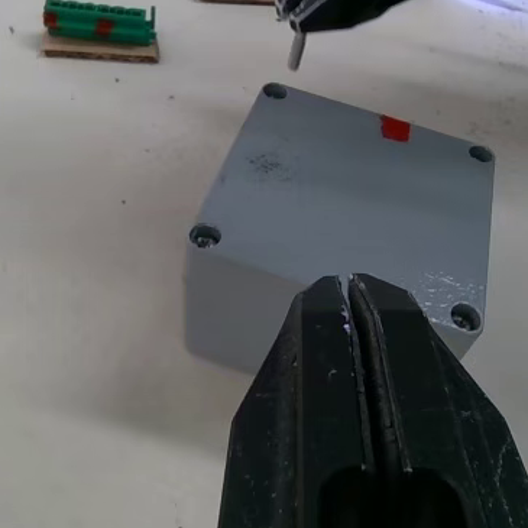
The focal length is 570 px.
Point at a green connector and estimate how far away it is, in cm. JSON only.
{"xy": [67, 18], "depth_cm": 24.9}
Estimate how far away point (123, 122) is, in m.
0.233
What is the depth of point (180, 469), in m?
0.153
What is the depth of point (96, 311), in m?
0.177
